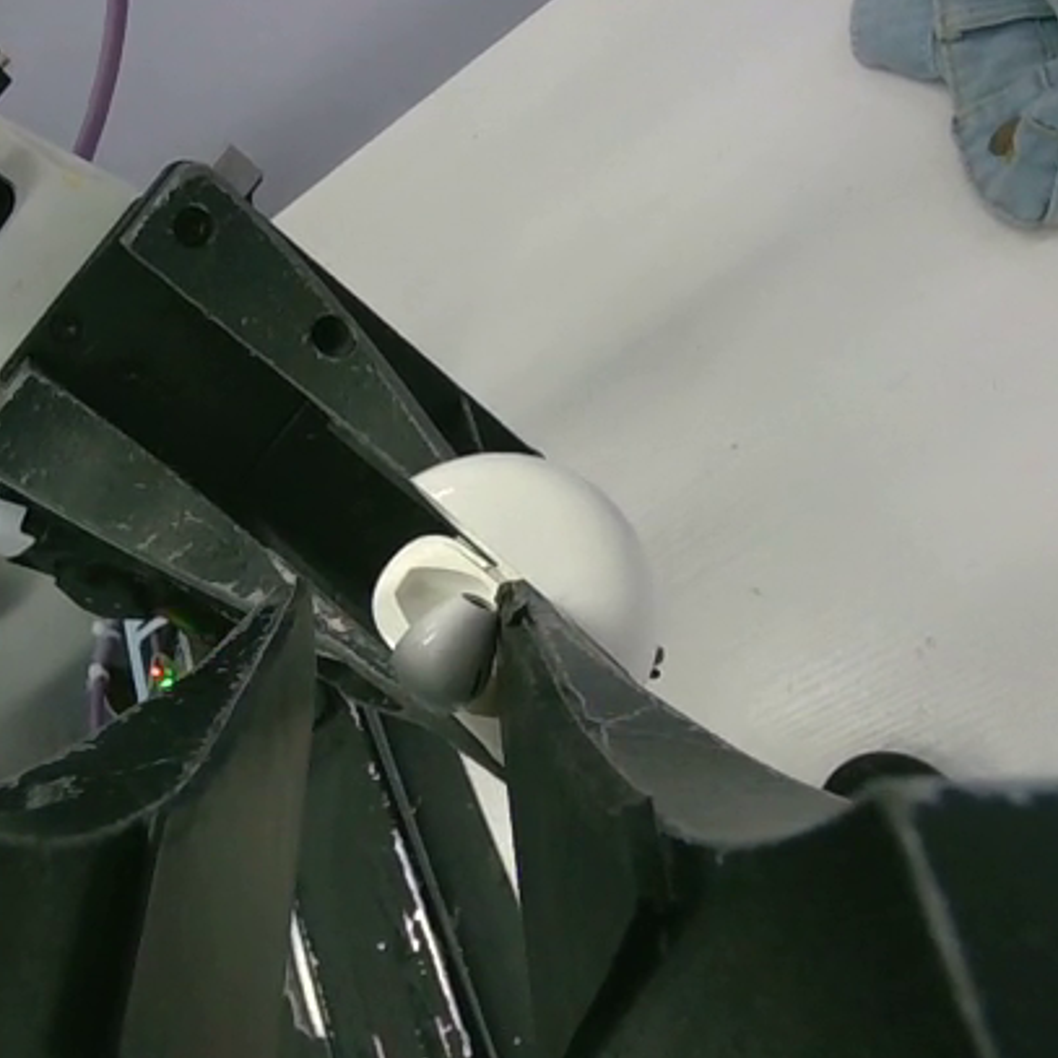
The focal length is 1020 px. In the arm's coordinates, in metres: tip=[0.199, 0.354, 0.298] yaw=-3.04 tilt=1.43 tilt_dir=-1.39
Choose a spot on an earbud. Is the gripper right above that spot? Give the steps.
Earbud: at (440, 630)
Spot straight below the gripper: (792, 876)
Gap right in the picture ≈ 0.007 m (as if seen from straight overhead; perspective puts the point's pixel left of the landing spot)
Gap up in the picture ≈ -0.007 m (as if seen from straight overhead; perspective puts the point's pixel above the landing spot)
Picture right, in the arm's axes = (cos(yaw), sin(yaw)) = (cos(-3.04), sin(-3.04)) = (-0.995, -0.101)
Picture up, in the arm's axes = (-sin(yaw), cos(yaw)) = (0.101, -0.995)
Move = gap right * picture right + gap up * picture up = 0.007 * (-0.995, -0.101) + (-0.007) * (0.101, -0.995) = (-0.008, 0.006) m
Target = tip + move = (0.199, 0.354) + (-0.008, 0.006) = (0.191, 0.360) m
Length of the move = sqrt((-0.008)^2 + 0.006^2) = 0.010 m
Lined up (within 0.02 m)? 0.010 < 0.02, so yes
